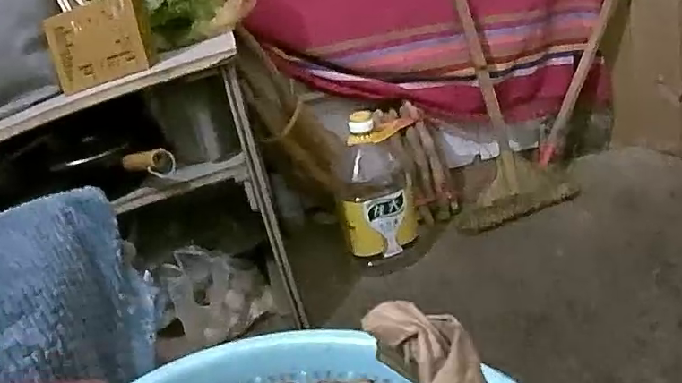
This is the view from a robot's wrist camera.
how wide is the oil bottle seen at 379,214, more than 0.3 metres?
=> no
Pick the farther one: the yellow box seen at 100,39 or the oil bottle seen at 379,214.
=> the oil bottle
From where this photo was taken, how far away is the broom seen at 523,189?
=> 1.275 metres or so.
